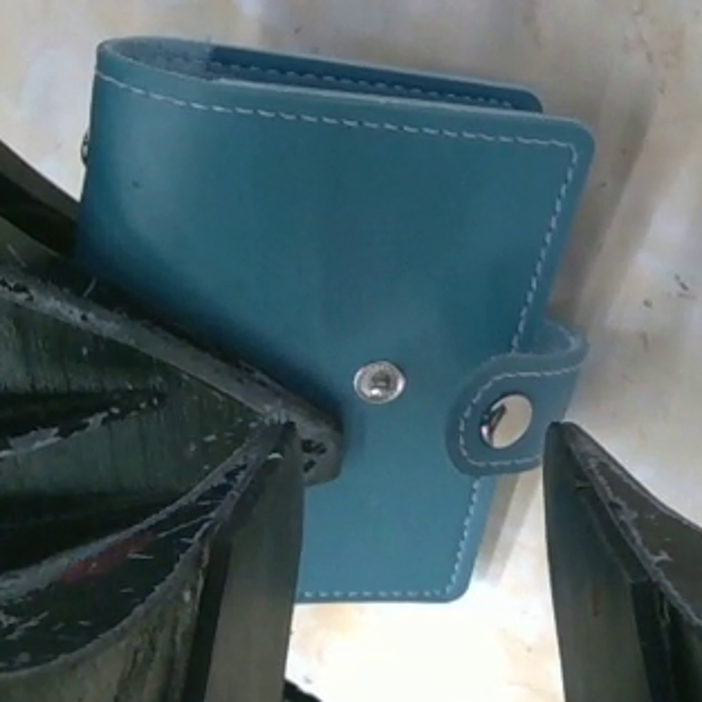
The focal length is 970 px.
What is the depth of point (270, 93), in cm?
13.3
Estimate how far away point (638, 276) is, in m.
0.173
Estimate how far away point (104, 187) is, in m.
0.140
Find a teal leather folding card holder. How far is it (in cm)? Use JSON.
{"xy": [326, 205], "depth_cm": 14.2}
